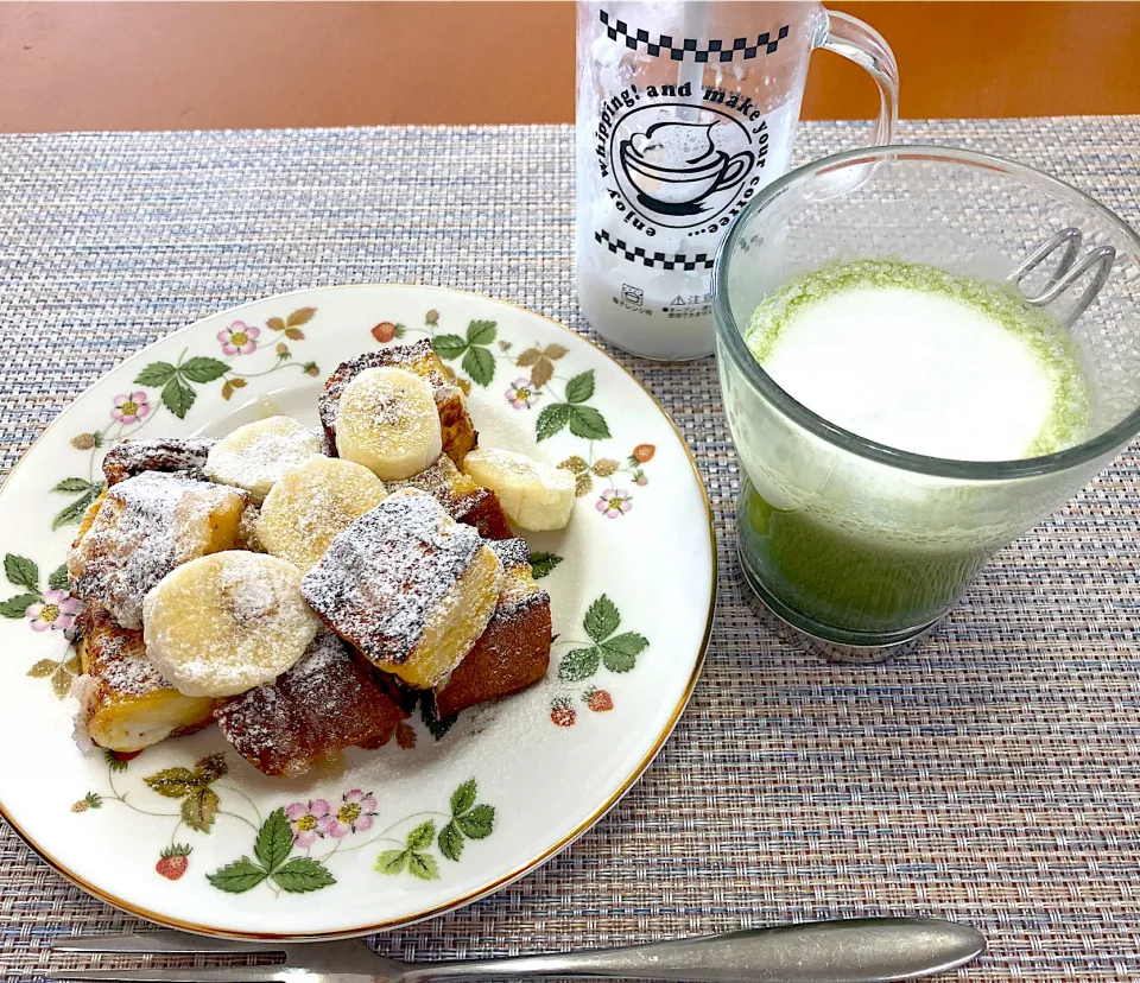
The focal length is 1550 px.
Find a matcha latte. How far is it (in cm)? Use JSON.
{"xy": [901, 403], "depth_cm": 34.0}
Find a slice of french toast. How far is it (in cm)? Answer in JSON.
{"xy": [309, 711], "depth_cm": 33.5}
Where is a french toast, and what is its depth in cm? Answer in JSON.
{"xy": [407, 588], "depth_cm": 33.3}
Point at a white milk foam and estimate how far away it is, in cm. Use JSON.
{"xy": [919, 373], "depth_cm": 34.6}
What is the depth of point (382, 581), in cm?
33.4
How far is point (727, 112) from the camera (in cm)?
37.3
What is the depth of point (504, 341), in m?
0.411
